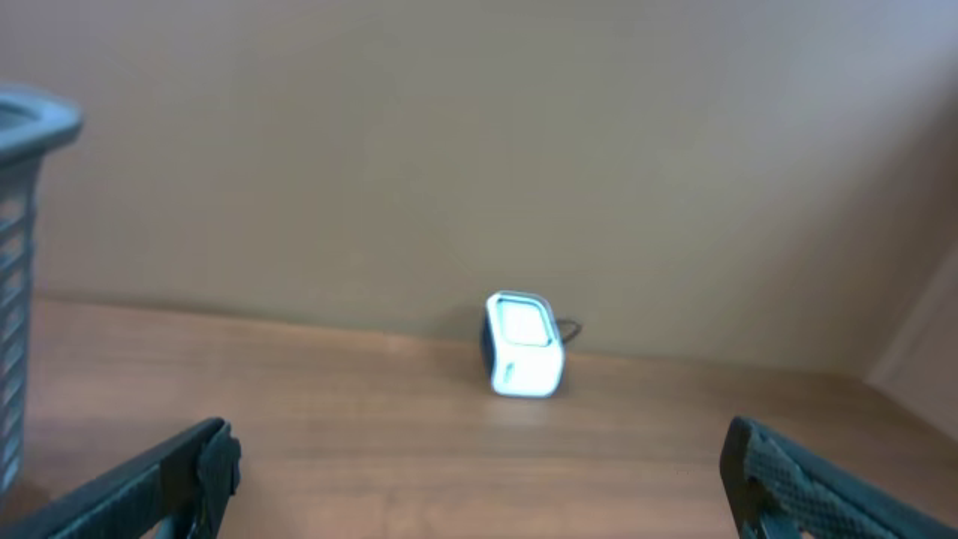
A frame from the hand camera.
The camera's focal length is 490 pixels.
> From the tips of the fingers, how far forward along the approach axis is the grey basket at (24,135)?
16.8cm.
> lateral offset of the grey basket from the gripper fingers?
22.1cm left.
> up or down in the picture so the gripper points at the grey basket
Up.
